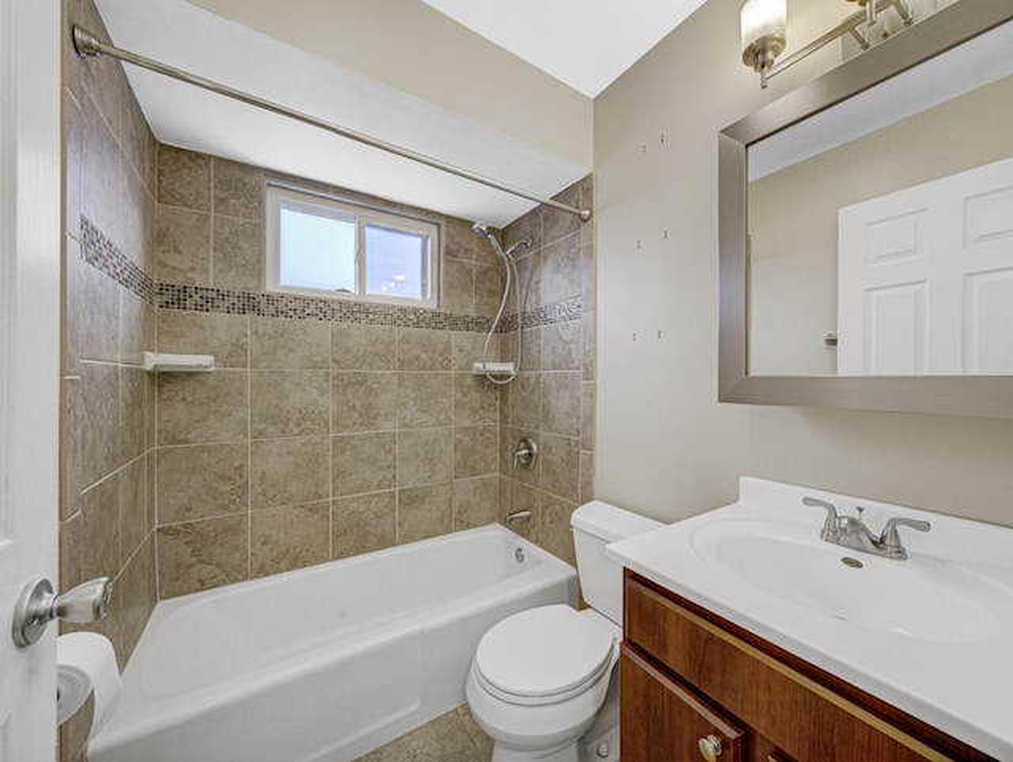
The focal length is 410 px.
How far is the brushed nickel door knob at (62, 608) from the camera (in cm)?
42.6
